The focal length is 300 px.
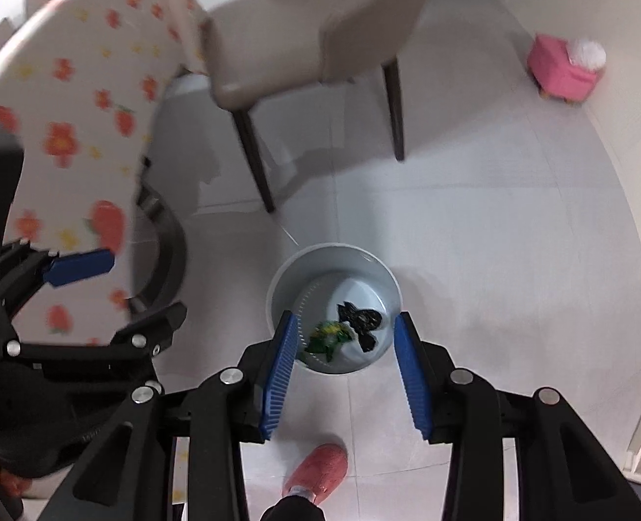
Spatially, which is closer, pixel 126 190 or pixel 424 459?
pixel 126 190

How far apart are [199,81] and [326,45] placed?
39.78 inches

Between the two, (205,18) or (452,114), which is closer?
(205,18)

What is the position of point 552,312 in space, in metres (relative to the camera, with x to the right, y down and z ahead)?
(0.669, 0.162, 0.676)

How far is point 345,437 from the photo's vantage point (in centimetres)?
66.6

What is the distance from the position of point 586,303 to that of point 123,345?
106.9cm

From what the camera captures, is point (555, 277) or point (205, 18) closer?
point (205, 18)

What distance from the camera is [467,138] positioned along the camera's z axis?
0.868 m

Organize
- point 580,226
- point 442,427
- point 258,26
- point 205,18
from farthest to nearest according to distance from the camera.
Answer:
point 580,226, point 205,18, point 258,26, point 442,427

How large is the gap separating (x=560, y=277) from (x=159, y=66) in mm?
1146

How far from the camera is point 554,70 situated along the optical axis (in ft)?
2.463

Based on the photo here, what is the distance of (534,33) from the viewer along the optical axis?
1017 mm

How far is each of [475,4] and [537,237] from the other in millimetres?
1623

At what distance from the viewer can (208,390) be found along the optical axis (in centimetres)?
7.6

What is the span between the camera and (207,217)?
0.884 metres

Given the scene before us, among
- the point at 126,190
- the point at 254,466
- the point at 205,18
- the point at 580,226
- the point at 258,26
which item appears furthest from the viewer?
the point at 580,226

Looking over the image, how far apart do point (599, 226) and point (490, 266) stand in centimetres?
52.7

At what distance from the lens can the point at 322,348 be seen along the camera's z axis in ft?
2.268

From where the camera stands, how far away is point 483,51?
39.90 inches

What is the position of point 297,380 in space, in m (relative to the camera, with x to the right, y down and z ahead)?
(-0.061, 0.305, 0.722)

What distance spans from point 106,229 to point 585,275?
1.195 meters

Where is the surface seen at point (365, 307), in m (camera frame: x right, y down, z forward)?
(0.107, 0.114, 0.718)

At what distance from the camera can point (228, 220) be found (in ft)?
2.857
